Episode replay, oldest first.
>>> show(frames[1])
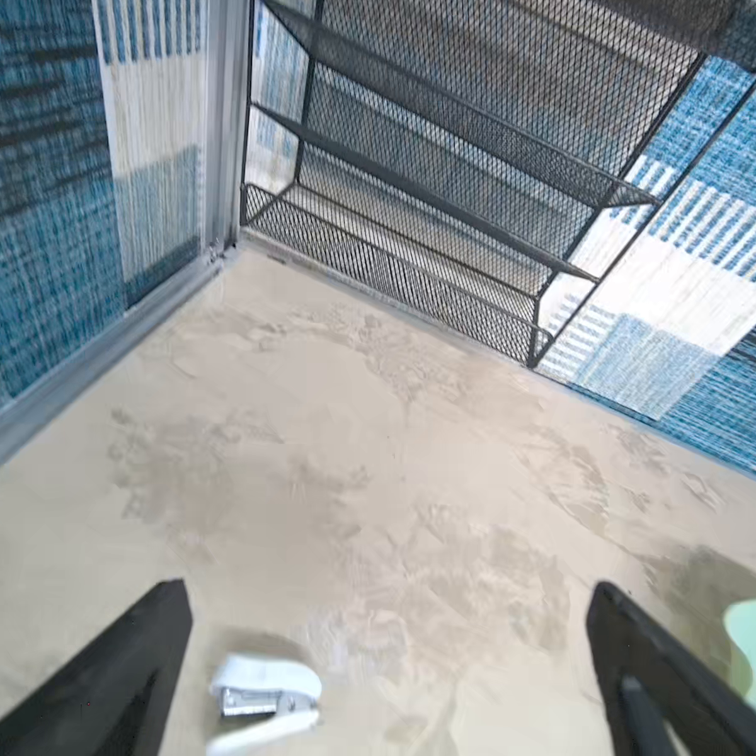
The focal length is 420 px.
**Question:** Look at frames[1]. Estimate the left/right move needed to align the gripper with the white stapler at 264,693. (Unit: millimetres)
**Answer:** left by 64

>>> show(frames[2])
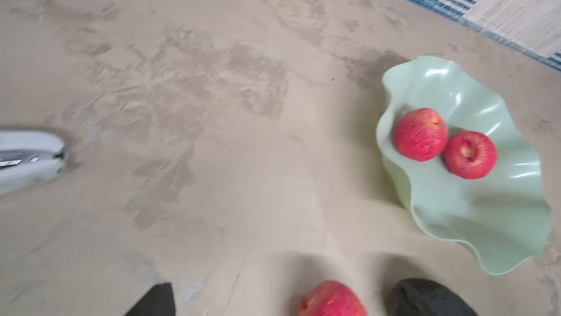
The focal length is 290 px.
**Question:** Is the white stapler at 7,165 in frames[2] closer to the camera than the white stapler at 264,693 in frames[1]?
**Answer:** yes

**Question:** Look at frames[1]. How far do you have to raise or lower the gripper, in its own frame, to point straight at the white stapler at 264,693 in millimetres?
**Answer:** down by 166

